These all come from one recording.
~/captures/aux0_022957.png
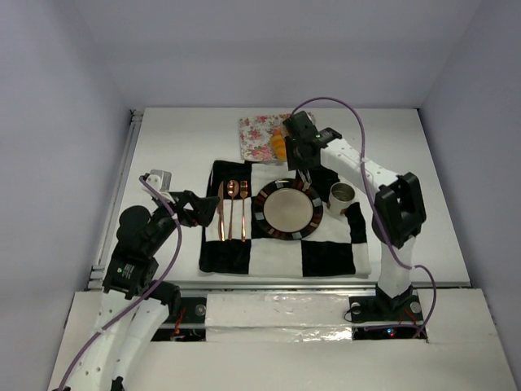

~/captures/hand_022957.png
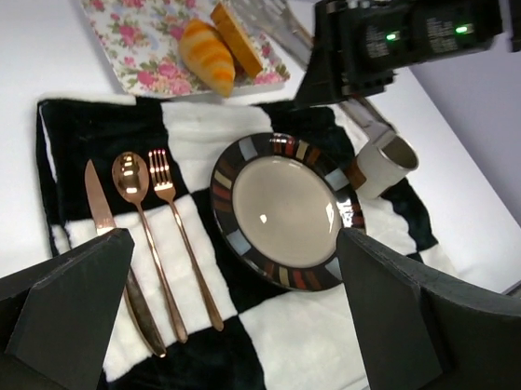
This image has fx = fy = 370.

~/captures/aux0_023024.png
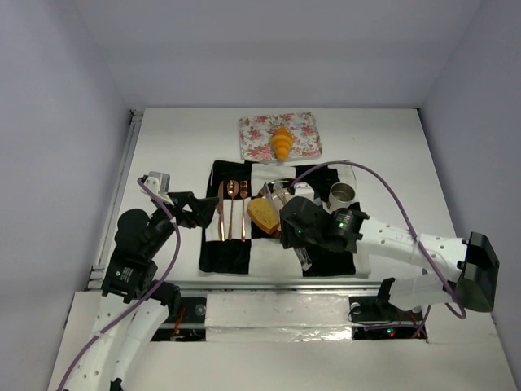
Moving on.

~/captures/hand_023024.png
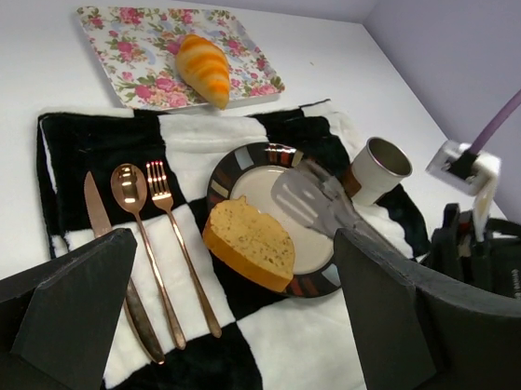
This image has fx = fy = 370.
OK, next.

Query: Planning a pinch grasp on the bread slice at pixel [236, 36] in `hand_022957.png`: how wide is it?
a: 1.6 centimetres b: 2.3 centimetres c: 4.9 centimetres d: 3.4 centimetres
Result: d: 3.4 centimetres
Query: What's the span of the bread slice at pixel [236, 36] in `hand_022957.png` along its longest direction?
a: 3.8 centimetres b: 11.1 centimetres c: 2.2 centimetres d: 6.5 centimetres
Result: b: 11.1 centimetres
